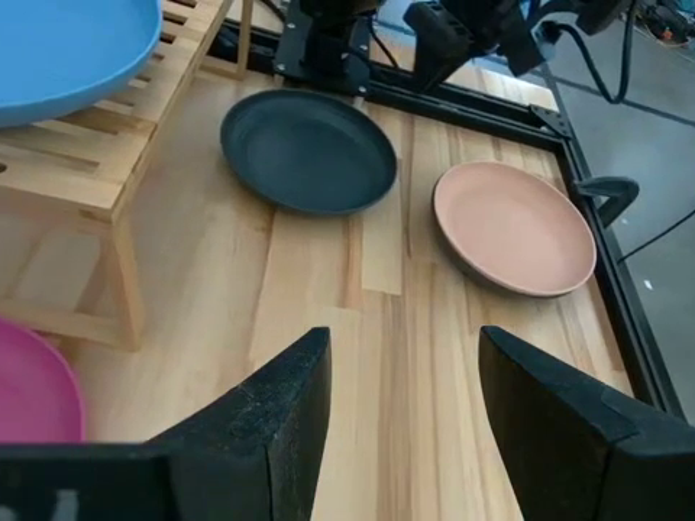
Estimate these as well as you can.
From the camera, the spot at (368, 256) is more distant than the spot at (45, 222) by 23.6 centimetres.
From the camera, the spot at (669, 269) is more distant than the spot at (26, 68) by 173.7 centimetres.
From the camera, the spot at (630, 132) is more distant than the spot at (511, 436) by 253.8 centimetres.
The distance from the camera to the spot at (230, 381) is 37.2 centimetres.
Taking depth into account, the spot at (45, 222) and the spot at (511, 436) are 25.1 centimetres apart.
